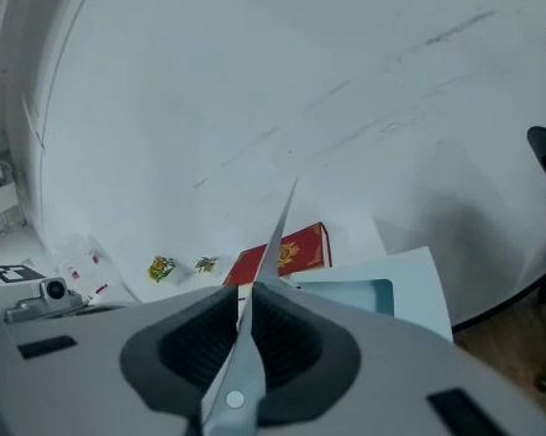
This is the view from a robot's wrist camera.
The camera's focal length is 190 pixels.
1. In three-dimensional space, how far apart are the surface at x=75, y=208 and the surface at x=352, y=161?
65.8 in
2. Using depth, how far is the surface at x=384, y=266 from the folder at x=304, y=247?
8.1 in
3. What's the distance from my viewpoint to the folder at x=304, y=247?
17.5 in
4. Which is the more faraway one, the surface at x=75, y=208 or the surface at x=204, y=25?
The surface at x=75, y=208
5. I need to know: is the surface at x=352, y=161 nearer the camera than the surface at x=384, y=266 is? Write 1 for yes and 0 for no.
0
